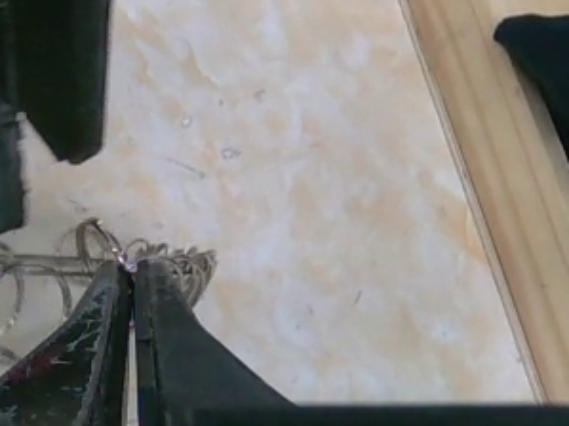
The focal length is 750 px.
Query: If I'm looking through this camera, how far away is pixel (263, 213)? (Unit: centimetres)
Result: 34.1 centimetres.
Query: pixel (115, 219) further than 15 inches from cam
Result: Nope.
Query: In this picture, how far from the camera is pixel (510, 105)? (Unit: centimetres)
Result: 40.0 centimetres.
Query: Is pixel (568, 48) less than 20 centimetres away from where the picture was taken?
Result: Nope.
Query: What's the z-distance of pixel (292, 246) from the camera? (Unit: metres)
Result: 0.346 metres.
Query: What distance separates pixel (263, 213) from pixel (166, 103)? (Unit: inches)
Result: 2.6 inches.
